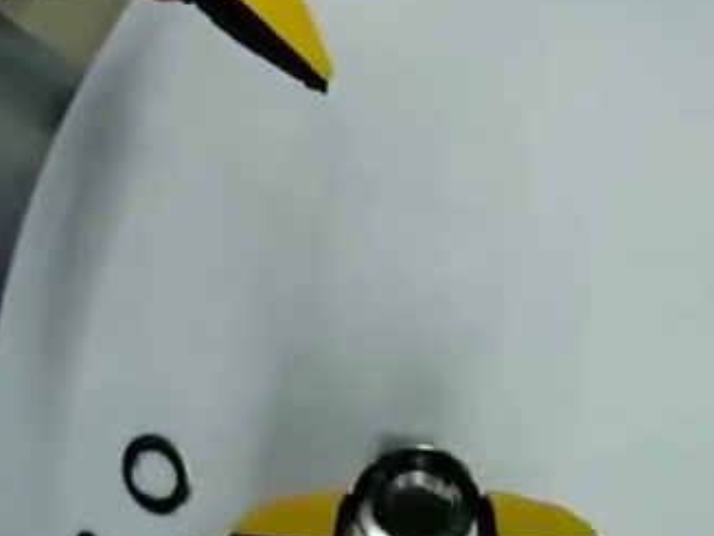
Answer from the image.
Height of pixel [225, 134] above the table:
0.0 cm
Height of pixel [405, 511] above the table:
5.9 cm
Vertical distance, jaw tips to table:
4.5 cm
